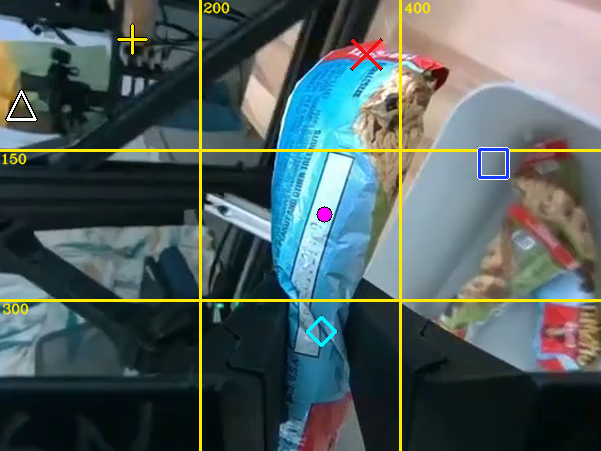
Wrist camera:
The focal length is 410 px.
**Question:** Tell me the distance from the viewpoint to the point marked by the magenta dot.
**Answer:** 8.5 cm

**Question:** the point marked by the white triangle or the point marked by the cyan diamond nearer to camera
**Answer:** the point marked by the cyan diamond

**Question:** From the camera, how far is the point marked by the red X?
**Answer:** 9.2 cm

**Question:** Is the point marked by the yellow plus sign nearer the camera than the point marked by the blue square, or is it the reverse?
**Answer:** the point marked by the blue square

